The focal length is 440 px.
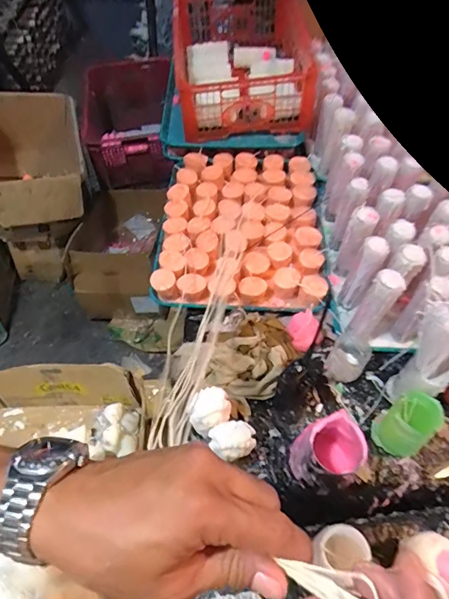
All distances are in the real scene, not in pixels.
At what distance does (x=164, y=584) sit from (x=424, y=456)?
2.088 feet

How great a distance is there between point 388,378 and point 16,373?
0.68m

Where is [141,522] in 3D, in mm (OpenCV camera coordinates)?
(-40, 109, 210)

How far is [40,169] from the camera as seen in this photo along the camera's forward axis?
1778 mm

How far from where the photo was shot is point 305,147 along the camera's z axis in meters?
1.14

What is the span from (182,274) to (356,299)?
34.4 centimetres

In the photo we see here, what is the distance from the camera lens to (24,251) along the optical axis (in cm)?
172.9

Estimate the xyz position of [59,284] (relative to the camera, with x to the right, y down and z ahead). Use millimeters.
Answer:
(-698, -61, 1849)

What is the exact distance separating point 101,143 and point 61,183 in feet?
0.87

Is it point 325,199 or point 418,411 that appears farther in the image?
point 325,199

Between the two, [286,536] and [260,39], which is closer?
[286,536]

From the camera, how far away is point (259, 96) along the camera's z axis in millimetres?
1065

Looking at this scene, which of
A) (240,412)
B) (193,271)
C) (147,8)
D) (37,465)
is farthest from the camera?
(147,8)

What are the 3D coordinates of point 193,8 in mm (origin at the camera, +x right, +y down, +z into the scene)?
(-87, -823, 1279)

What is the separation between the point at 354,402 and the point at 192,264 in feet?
1.34

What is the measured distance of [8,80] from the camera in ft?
7.50

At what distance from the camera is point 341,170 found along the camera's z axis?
928 mm

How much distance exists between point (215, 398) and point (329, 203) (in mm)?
548

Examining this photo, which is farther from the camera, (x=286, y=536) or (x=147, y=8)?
(x=147, y=8)

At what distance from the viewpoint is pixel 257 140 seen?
1121 millimetres

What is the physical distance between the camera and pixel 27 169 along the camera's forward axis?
5.810 ft

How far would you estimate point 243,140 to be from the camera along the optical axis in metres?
1.13

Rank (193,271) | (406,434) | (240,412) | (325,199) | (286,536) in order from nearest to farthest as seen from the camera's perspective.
(286,536) → (406,434) → (240,412) → (193,271) → (325,199)
